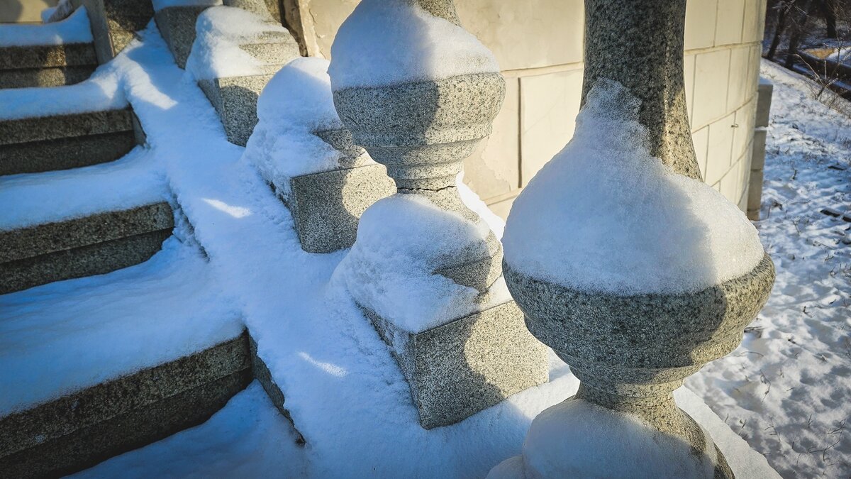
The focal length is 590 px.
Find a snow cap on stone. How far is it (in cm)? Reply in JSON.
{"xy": [623, 213], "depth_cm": 45.6}
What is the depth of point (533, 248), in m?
0.490
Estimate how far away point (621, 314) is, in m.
0.456
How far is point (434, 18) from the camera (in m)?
0.634
